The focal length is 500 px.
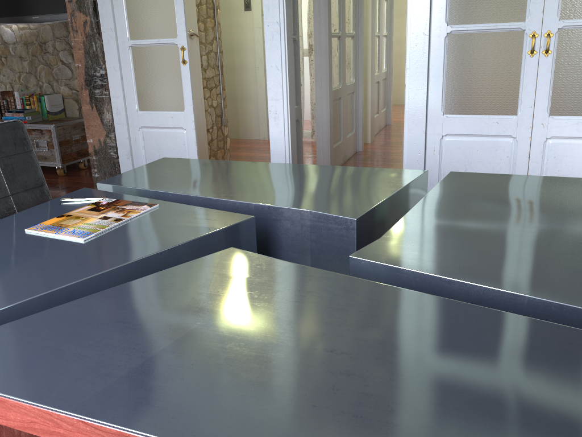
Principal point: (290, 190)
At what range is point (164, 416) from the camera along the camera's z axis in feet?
2.21

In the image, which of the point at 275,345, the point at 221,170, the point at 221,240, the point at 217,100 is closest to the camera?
the point at 275,345

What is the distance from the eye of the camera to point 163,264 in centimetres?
124

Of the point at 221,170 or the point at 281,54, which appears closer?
the point at 221,170

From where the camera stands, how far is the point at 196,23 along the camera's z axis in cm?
428

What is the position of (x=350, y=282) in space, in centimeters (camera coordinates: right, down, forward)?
(12, 19, 103)

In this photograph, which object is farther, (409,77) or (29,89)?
(29,89)

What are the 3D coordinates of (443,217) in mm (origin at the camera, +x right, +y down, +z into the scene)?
(417, 73, 1376)

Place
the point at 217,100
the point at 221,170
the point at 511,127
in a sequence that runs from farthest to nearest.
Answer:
the point at 217,100, the point at 511,127, the point at 221,170

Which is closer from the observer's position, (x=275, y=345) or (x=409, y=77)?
(x=275, y=345)

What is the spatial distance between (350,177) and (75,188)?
129 inches

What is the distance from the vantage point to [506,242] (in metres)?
1.19

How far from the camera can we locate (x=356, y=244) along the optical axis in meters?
1.41

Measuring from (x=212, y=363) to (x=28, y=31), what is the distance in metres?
5.25

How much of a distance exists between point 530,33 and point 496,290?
6.16 ft

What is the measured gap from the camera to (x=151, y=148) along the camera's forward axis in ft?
11.1

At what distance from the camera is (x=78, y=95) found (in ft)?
16.5

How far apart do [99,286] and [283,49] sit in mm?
2059

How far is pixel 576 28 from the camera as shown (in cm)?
236

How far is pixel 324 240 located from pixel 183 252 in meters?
0.42

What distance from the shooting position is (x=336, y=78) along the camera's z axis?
5.70 meters

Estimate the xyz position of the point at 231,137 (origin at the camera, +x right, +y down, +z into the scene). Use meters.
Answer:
(-0.76, -0.67, 6.35)

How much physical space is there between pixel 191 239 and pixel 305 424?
0.72 metres
